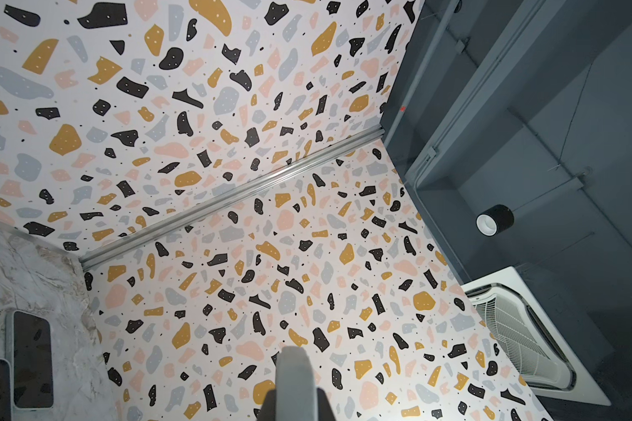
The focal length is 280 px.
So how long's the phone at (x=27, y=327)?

about 0.146 m

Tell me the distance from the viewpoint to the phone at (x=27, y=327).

about 0.462 m

